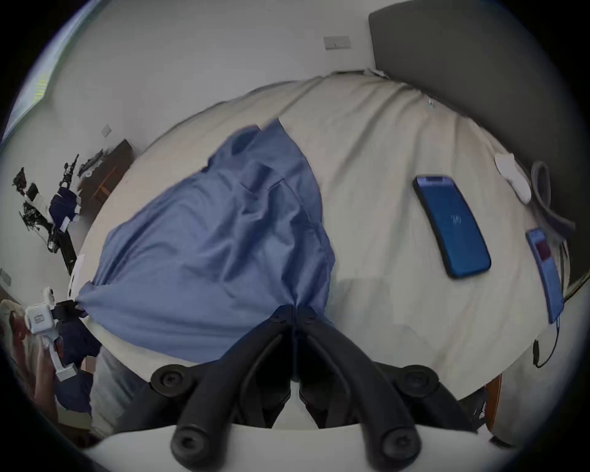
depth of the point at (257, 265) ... 7.7 inches.
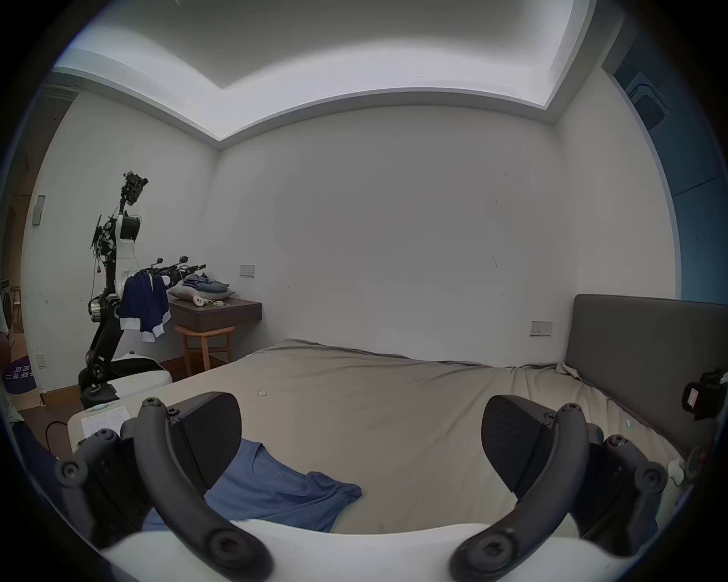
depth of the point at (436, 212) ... 48.7 inches.
